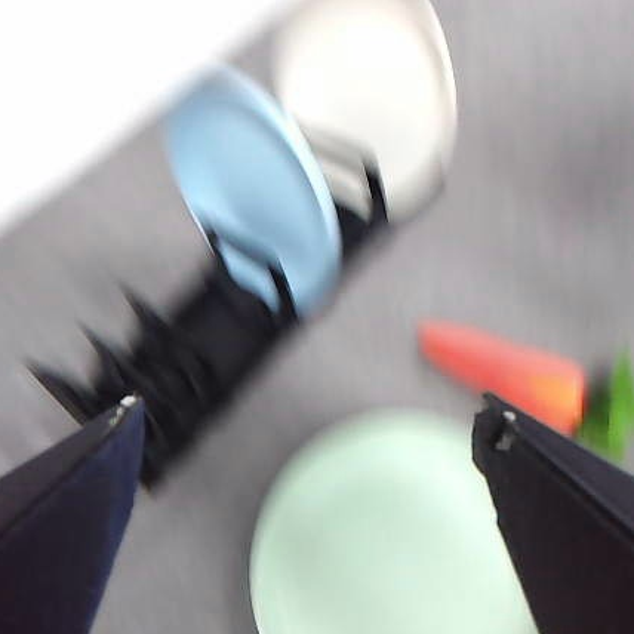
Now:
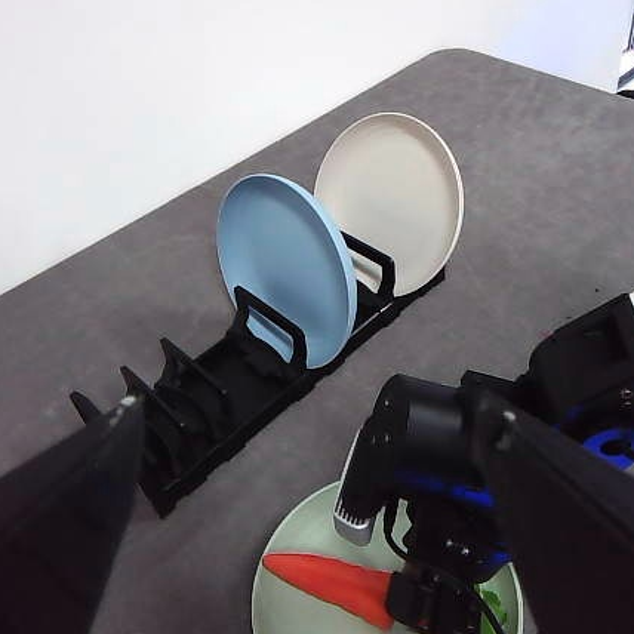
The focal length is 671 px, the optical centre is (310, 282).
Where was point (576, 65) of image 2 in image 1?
out of view
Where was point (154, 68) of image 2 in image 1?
out of view
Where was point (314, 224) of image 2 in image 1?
[276, 138]
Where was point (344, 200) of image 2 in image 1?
[318, 98]
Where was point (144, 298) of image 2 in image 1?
[110, 238]
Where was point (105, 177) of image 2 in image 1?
[48, 103]
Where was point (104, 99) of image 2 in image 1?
[26, 12]
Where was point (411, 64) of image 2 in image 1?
out of view
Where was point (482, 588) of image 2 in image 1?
hidden
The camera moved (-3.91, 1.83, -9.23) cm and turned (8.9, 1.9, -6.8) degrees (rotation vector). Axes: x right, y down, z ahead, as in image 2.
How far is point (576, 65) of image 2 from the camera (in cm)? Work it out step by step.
Match in image 1: out of view, so can't triangulate
Estimated depth ≈ 155.3 cm
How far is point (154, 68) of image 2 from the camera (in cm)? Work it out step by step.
Match in image 1: out of view, so can't triangulate
Estimated depth ≈ 85.4 cm
